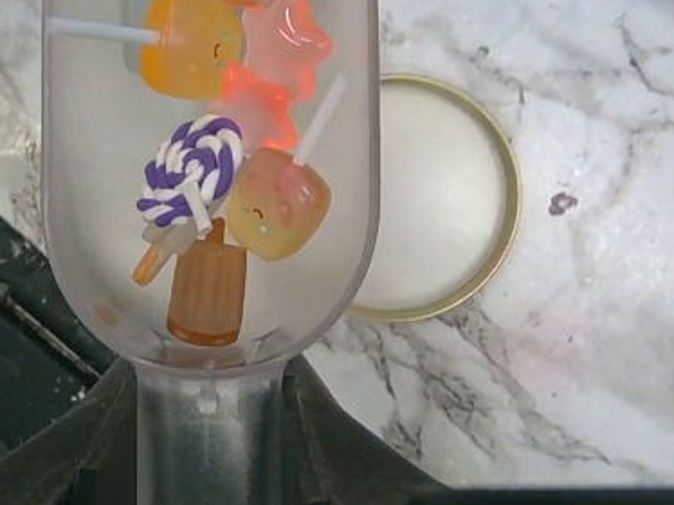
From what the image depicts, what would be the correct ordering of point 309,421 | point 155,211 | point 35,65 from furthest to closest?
1. point 35,65
2. point 155,211
3. point 309,421

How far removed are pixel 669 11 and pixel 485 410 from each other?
151 millimetres

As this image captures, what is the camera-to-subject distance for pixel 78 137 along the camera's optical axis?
121mm

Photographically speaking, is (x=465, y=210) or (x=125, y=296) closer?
(x=125, y=296)

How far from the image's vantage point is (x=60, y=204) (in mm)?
119

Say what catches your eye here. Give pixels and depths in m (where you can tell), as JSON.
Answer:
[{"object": "round gold lid", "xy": [438, 199], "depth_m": 0.259}, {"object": "clear plastic scoop", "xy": [208, 109]}]

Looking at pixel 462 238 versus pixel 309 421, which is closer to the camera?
pixel 309 421

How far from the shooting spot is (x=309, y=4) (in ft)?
0.424

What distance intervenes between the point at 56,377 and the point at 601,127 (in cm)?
22.2

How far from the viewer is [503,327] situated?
266 mm

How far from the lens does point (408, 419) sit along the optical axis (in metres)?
0.270

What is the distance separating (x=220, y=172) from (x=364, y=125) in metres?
0.027

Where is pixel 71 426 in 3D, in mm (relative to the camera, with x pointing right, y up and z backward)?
(-38, -25, -97)

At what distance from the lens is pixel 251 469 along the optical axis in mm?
114

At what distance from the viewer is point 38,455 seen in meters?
0.086

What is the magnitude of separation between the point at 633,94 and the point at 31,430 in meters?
0.257

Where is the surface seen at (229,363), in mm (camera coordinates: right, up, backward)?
(-18, -18, -114)

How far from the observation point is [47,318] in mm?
269
